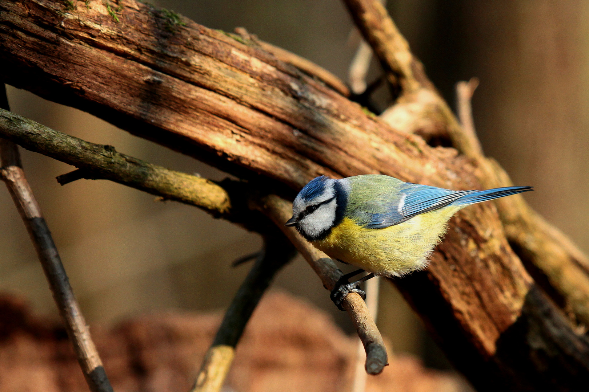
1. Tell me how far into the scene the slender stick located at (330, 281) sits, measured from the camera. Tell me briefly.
That's 10in.
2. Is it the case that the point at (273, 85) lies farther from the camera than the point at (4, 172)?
Yes.
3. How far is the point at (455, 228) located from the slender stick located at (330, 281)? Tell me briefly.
Roughly 3in.
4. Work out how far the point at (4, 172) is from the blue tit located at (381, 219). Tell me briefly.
About 6in.
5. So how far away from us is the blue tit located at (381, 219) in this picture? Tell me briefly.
The camera is 11in from the blue tit located at (381, 219).
